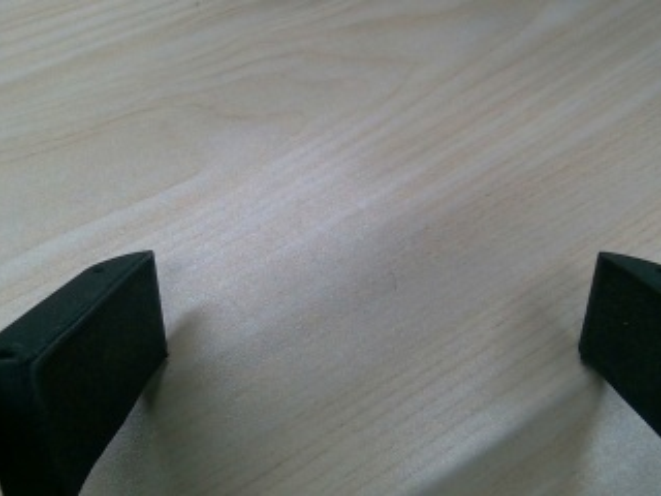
the point at [19, 100] farther than the point at [445, 428] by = 5 centimeters
measured depth of the point at [391, 156] = 14 centimeters
the point at [290, 189] z-depth = 14 centimeters
the point at [397, 195] distance from lens = 14 centimeters
depth to the point at [608, 449] = 11 centimeters
